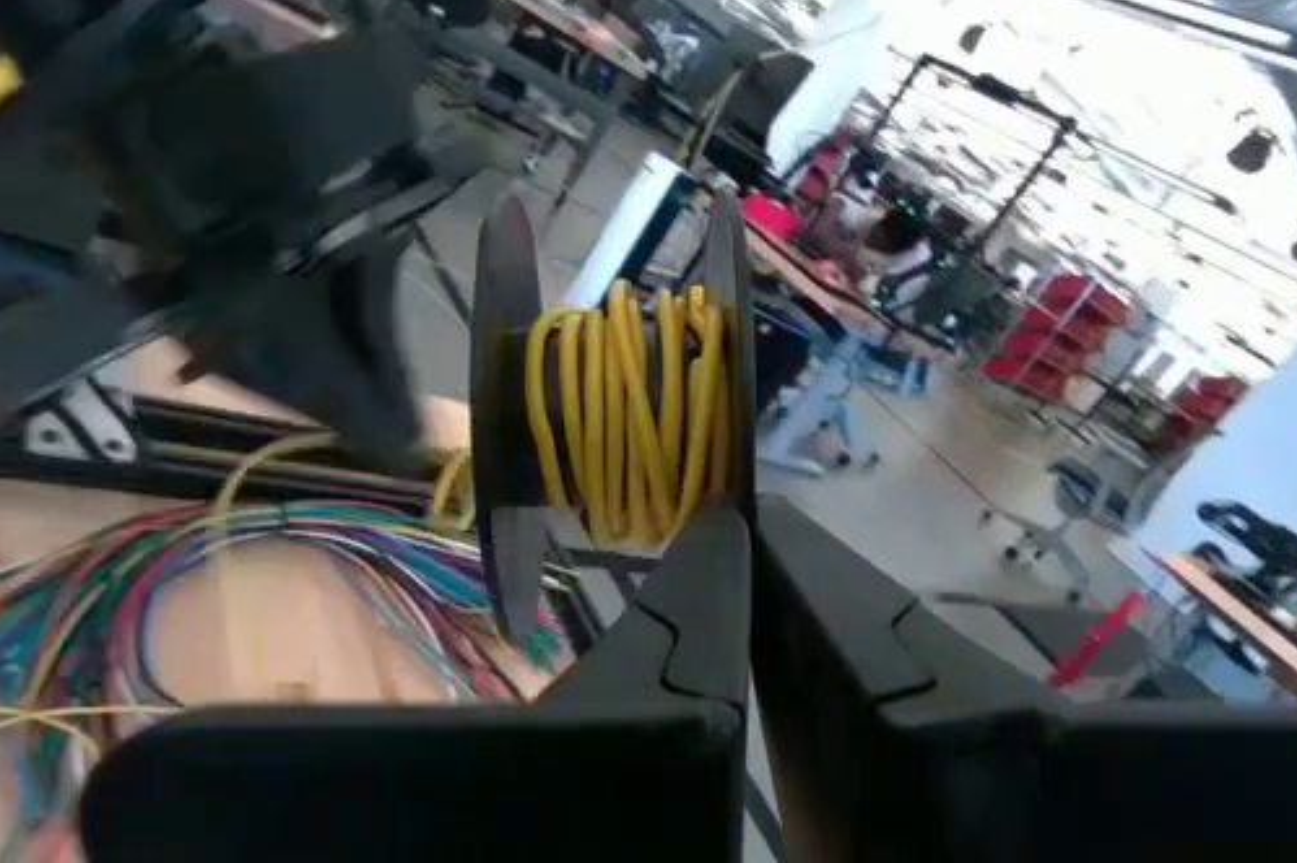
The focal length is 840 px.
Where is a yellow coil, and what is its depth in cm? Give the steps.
Location: (648, 450)
Opposite edges: (528, 413), (729, 413)
Apparent size = 729 - 528 = 201 px
Actual size ≈ 3.0 cm
Depth = focal length × actual size / apparent size = 840 × 3.0 / 201 = 12.5 cm
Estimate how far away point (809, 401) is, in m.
3.55
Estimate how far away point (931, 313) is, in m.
3.40
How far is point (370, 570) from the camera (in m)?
0.53
